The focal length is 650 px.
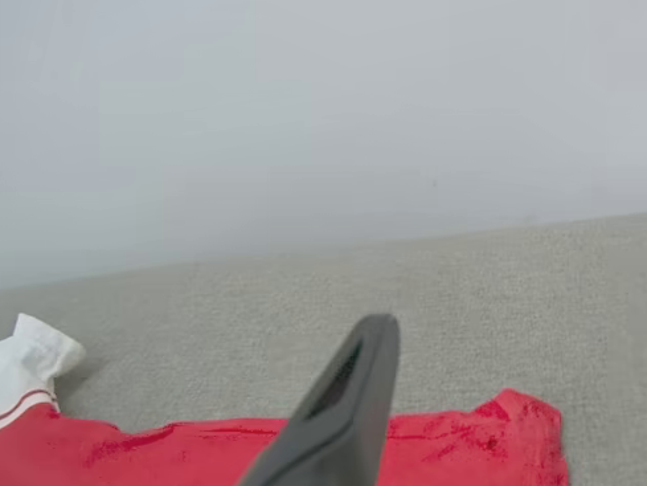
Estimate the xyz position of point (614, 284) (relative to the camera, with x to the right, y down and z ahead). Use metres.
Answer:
(0.173, 0.023, 0.365)

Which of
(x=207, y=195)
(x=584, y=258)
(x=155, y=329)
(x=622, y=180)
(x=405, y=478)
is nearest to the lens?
(x=405, y=478)

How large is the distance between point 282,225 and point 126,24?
0.23 meters

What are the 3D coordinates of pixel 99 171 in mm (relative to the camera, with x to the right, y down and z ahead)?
(-217, -70, 755)

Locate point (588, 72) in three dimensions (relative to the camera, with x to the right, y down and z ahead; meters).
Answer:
(0.237, -0.160, 0.565)

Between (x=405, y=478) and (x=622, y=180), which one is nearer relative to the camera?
(x=405, y=478)

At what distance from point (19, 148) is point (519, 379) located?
0.62 meters

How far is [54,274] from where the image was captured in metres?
0.84

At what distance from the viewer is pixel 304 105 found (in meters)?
0.66

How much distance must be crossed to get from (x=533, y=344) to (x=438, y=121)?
339 mm

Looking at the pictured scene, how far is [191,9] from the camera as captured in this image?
25.33 inches

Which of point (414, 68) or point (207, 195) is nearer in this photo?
point (414, 68)

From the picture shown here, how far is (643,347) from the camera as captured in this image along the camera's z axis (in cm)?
30.7

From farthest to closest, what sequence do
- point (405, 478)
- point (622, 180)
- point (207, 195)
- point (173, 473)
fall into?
point (207, 195) > point (622, 180) > point (173, 473) > point (405, 478)

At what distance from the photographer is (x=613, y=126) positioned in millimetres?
581

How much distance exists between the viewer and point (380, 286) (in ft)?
1.45

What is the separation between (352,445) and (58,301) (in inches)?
20.99

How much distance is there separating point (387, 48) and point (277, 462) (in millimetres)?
570

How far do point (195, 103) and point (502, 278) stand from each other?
1.287 feet

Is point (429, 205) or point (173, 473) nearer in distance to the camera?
point (173, 473)

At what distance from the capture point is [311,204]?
27.92 inches

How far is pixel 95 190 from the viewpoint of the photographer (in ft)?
2.52

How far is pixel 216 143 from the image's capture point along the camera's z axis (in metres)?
0.70
